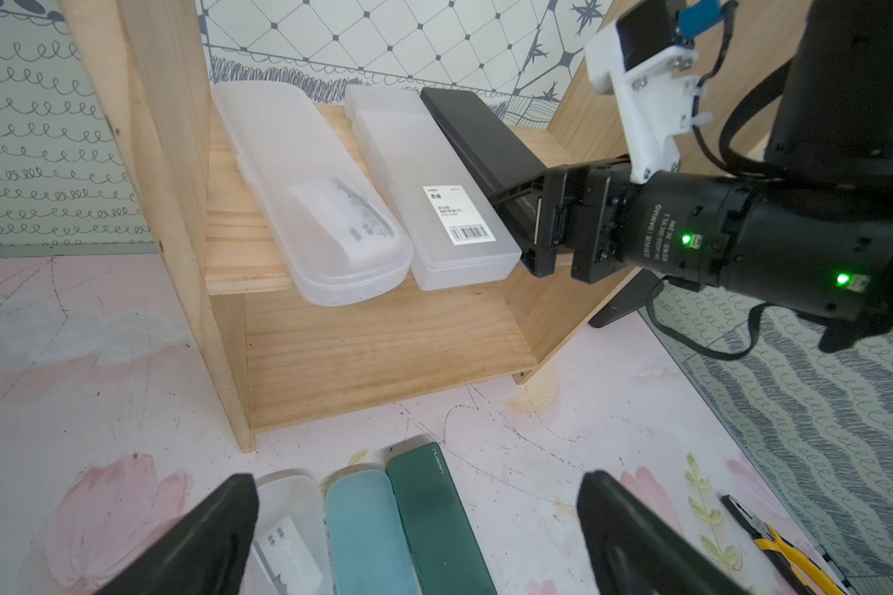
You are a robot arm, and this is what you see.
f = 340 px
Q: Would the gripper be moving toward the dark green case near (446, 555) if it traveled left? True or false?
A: False.
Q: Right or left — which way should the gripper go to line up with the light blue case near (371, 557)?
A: Left.
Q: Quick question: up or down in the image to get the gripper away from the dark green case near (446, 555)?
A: Up.
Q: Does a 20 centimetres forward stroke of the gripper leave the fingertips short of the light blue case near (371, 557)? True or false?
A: False.
